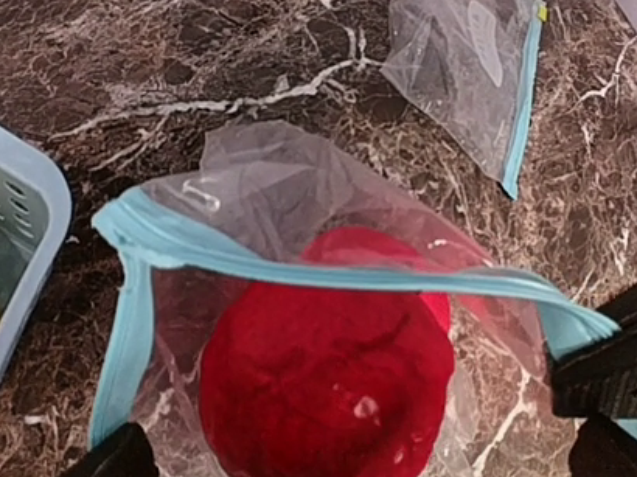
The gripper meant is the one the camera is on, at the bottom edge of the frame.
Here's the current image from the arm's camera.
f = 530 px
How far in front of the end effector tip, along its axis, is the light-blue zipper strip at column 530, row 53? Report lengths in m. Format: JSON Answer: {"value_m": 0.34}
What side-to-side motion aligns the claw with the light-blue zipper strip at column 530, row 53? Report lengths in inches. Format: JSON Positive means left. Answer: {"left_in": -5}
